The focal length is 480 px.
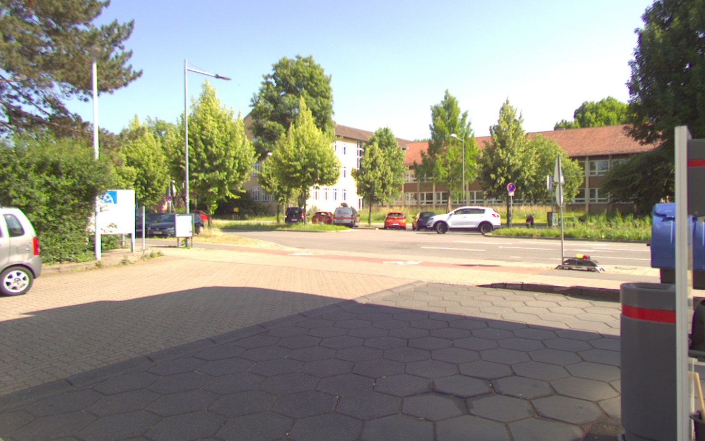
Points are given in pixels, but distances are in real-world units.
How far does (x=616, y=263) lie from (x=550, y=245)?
612 centimetres

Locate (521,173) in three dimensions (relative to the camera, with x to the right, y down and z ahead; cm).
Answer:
(1136, -306, 3177)

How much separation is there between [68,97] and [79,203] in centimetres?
1202

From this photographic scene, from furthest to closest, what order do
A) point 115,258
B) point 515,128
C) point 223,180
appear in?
point 515,128 > point 223,180 > point 115,258

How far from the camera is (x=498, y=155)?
31217mm

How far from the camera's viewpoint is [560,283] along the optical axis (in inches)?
359

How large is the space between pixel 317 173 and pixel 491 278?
23592 mm

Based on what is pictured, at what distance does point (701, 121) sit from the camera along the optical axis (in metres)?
29.5

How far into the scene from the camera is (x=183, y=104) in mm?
26893

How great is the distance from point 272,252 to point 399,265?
6.28m

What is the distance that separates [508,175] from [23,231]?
28.4m

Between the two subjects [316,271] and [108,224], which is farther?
[108,224]

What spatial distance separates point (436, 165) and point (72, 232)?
142 feet

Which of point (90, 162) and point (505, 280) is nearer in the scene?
point (505, 280)

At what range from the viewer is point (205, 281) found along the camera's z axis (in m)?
10.1

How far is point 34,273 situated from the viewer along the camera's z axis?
9.58 m

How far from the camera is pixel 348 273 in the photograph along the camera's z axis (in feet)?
35.6

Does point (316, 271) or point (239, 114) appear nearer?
point (316, 271)

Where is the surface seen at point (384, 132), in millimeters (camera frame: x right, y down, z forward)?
(4520, -11895, 66513)

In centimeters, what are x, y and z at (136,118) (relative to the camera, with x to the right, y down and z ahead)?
(-2071, -956, 4764)

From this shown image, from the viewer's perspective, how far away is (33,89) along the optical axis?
61.7 ft

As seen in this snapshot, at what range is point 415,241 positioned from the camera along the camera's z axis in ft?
80.1

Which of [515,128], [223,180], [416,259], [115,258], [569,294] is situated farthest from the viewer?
[515,128]
